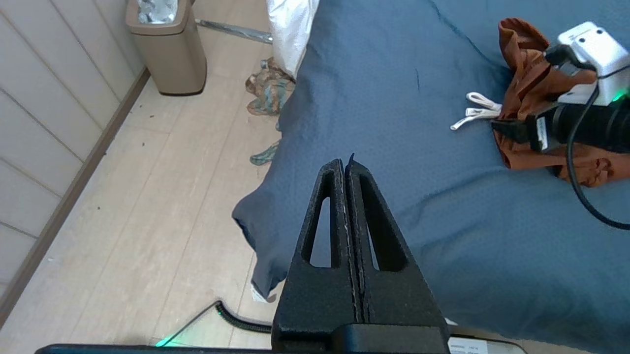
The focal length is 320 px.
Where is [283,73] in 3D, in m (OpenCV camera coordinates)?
(-0.119, -0.406, 1.202)

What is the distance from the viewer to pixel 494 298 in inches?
17.30

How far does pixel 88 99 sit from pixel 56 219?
0.302m

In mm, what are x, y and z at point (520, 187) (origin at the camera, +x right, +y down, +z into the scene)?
(281, 8, 436)

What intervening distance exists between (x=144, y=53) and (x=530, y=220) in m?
1.025

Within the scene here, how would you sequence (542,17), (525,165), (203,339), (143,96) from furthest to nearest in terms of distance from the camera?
1. (143,96)
2. (203,339)
3. (542,17)
4. (525,165)

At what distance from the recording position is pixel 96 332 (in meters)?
0.744

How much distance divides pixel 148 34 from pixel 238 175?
0.463 metres

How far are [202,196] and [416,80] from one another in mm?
670

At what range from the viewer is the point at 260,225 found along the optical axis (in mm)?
503

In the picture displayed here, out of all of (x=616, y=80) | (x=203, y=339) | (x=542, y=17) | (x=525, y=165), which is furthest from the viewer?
(x=203, y=339)

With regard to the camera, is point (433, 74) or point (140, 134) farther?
point (140, 134)

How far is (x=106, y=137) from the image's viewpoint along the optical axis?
881 millimetres

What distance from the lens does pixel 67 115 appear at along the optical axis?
719 mm

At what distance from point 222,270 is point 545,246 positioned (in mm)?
706

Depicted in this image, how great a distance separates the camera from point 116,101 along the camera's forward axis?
2.925ft

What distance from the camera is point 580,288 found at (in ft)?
1.359

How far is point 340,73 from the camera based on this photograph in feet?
1.651

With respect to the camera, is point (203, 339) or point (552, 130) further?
point (203, 339)

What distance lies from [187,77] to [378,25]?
27.75 inches

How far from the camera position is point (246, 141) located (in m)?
1.050

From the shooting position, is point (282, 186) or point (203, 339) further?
point (203, 339)

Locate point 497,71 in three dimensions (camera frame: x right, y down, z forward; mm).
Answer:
(305, -185, 533)
